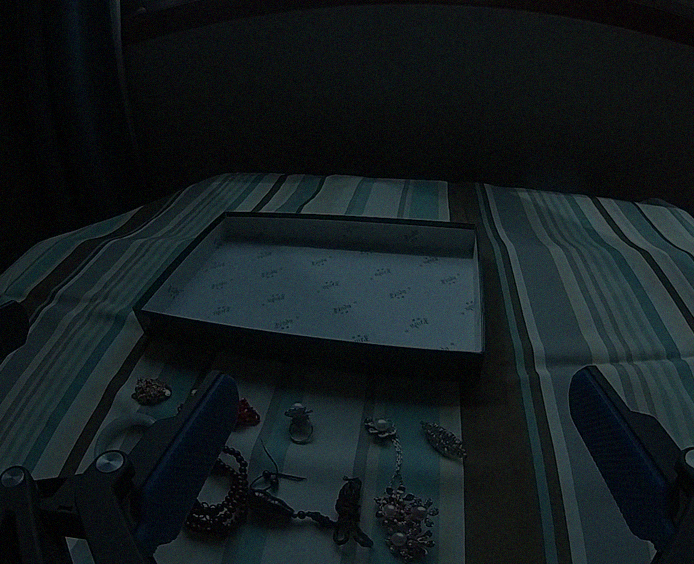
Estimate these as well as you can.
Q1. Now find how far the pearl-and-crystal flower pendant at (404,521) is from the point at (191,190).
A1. 71.2 centimetres

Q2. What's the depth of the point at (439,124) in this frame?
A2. 84.8 centimetres

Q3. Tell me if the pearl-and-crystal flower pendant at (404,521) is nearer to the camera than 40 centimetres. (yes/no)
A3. yes

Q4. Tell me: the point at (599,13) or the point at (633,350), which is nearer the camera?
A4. the point at (633,350)

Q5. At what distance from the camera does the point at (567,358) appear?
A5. 31.9 centimetres

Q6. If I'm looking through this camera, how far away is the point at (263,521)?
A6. 23.3 centimetres

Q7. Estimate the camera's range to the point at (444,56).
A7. 75.9 centimetres

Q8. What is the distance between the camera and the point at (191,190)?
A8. 75.2 centimetres

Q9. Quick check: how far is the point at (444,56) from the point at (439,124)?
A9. 15.6 centimetres

